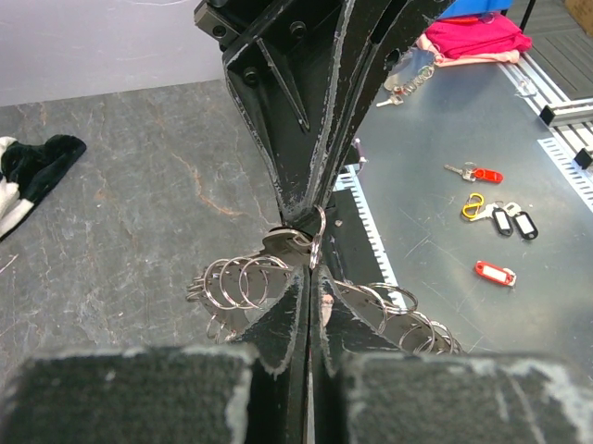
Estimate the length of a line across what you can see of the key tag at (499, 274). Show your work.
True size ≈ 5.5 cm
Edge pixels: (474, 267), (515, 279)
Size in pixels = √((515 − 474)² + (279 − 267)²) = 43 px
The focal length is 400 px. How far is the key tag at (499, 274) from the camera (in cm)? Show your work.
Depth = focal length × true size ÷ size in pixels = 400 × 5.5 ÷ 43 = 51.2 cm
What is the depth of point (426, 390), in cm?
3.2
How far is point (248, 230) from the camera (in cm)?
58.0
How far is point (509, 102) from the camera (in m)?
0.761
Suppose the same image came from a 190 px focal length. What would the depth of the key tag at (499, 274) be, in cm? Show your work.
Depth = focal length × true size ÷ size in pixels = 190 × 5.5 ÷ 43 = 24.3 cm
